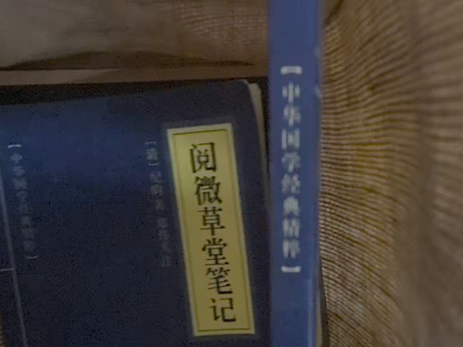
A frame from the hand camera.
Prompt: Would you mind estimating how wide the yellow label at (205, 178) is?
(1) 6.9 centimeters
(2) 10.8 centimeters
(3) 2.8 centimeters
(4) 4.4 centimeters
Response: 3

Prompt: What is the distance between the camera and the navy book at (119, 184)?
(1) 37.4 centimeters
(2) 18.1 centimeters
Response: 2

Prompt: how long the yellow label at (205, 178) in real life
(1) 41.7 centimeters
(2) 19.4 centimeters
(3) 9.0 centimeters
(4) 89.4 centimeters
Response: 3

